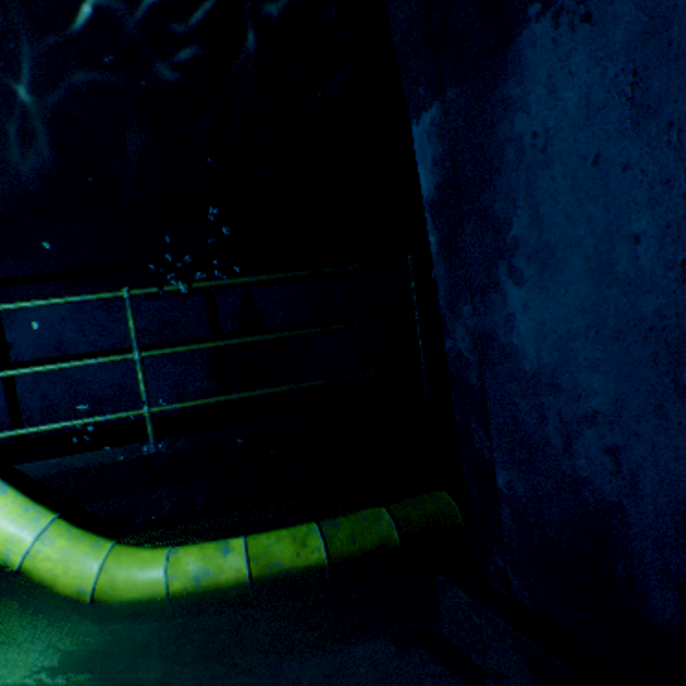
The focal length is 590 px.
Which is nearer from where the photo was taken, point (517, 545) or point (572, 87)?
point (572, 87)

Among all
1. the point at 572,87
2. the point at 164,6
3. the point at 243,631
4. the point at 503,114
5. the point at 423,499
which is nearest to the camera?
the point at 572,87

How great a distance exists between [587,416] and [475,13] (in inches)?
42.1

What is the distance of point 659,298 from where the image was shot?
1202 mm

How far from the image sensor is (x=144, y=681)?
2.61 m

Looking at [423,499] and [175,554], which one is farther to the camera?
[423,499]

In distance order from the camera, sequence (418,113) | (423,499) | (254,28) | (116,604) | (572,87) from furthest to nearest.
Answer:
(254,28) > (423,499) > (116,604) > (418,113) > (572,87)

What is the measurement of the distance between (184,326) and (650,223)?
5.47 m

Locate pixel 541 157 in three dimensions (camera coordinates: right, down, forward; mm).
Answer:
(466, -430, 1469)

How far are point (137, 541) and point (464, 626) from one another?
361 cm

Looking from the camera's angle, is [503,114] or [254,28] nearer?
[503,114]

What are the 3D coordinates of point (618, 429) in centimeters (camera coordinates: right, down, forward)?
(62, 20, 134)

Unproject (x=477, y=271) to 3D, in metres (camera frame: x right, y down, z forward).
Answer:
(0.39, -0.20, 1.80)

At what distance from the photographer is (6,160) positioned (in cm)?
547

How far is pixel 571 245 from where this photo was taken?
4.64 ft

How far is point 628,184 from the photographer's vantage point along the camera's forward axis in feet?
4.08

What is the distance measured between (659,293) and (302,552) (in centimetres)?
292

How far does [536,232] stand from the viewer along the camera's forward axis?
1524mm

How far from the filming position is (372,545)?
3704 mm

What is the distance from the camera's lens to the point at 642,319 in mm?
1244

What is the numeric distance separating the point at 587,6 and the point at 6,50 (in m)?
5.28

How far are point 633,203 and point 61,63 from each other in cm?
544

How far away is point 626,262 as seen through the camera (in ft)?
4.16
